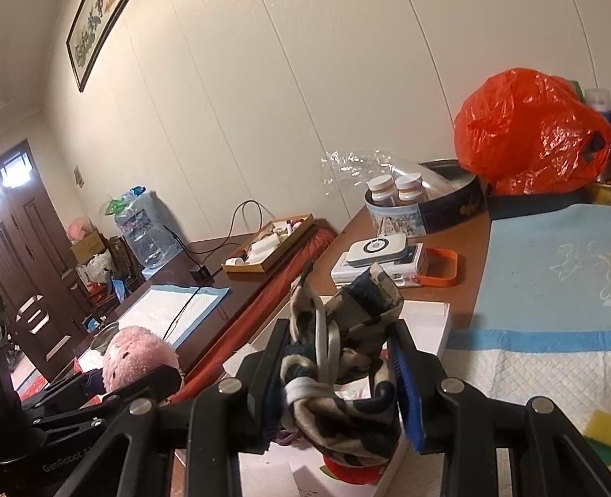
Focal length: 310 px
Tell me the distance between the camera and the surface at (428,32). A rough figure will do.
545 millimeters
Tell me the distance between the camera and the surface at (156,13). A rough figure will do.
899 millimeters
Tell me the distance between the camera and the pink plush at (138,356). A rough figure will do.
161 millimeters
Tell me the distance between the camera and the surface at (126,115). A rough figure will do.
1379 millimeters
